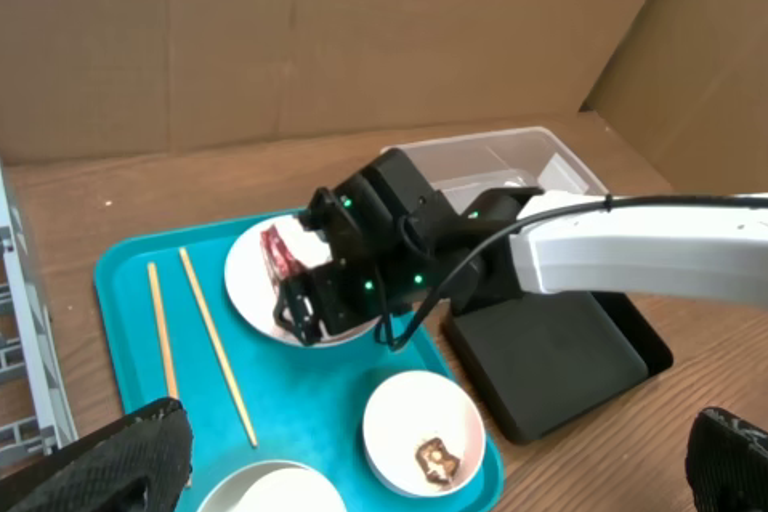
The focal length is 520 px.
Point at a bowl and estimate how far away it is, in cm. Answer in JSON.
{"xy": [419, 410], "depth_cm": 52.8}
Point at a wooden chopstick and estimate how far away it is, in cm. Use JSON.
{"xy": [185, 256], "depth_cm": 58.0}
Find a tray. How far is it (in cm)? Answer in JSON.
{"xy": [305, 386], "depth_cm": 52.9}
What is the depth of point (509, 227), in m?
0.354
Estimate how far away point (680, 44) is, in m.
0.959
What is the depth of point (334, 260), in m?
0.467
